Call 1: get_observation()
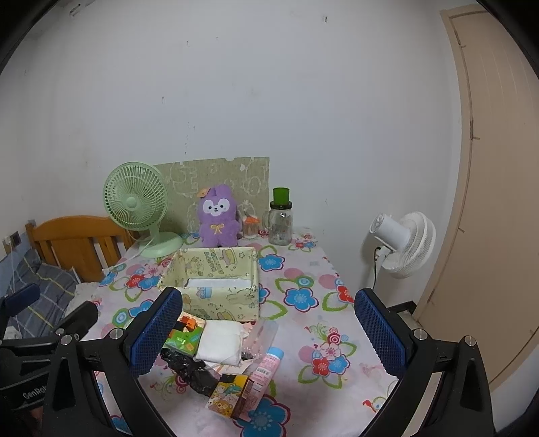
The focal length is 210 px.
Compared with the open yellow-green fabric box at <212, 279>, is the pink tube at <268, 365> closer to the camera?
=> Yep
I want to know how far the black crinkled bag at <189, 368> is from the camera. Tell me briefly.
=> Roughly 26.3 cm from the viewpoint.
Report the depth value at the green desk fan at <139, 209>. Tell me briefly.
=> It's roughly 51.2 cm from the lens.
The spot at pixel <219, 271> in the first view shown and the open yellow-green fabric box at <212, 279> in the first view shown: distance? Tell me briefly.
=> roughly 3.0 cm
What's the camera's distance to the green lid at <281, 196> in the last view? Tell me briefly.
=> Somewhere near 64.6 cm.
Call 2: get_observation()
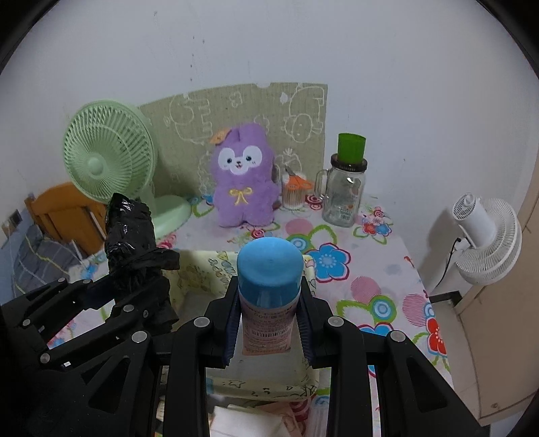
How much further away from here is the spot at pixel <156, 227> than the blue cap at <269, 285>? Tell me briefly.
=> Close to 35.5 cm.
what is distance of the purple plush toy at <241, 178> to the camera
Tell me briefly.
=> 39.5 cm, roughly.
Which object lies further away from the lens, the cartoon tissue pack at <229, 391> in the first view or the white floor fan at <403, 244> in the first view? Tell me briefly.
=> The white floor fan, it's more distant.
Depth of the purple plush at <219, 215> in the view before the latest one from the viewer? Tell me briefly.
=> 66.9 cm or so.
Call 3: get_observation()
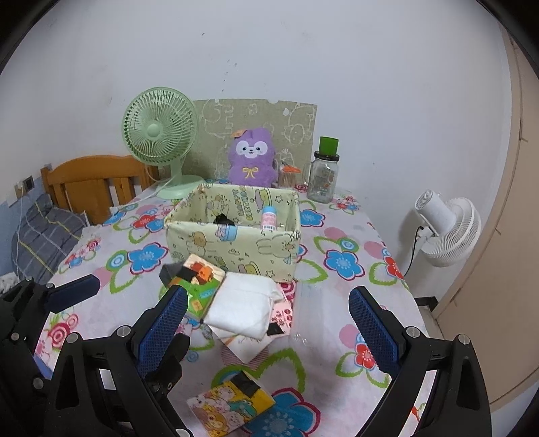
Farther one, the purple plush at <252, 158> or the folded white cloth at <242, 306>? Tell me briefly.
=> The purple plush is more distant.
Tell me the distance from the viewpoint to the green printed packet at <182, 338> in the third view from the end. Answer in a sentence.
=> The camera is 29.2 cm from the green printed packet at <182, 338> in the third view from the end.
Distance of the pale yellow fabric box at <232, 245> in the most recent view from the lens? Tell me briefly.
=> That's 27.7 cm.
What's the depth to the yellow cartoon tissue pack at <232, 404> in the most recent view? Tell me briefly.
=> Somewhere near 14.3 cm.
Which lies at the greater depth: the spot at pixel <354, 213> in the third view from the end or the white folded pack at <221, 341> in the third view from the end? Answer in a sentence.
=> The farther one is the spot at pixel <354, 213> in the third view from the end.
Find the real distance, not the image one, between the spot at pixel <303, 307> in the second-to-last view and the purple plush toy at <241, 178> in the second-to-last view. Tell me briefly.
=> Somewhere around 34.3 cm.
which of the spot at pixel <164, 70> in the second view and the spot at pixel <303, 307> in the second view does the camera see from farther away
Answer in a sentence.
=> The spot at pixel <164, 70> in the second view is farther.
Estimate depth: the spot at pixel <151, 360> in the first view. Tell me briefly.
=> 6.5 cm.
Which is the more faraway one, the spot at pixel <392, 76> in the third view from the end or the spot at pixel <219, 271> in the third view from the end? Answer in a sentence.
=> It's the spot at pixel <392, 76> in the third view from the end.
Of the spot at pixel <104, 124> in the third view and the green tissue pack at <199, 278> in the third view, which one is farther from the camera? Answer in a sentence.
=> The spot at pixel <104, 124> in the third view is farther.
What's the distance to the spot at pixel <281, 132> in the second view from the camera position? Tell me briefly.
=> That's 44.0 cm.
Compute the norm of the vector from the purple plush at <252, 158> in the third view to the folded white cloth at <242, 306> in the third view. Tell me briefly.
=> Close to 44.2 cm.
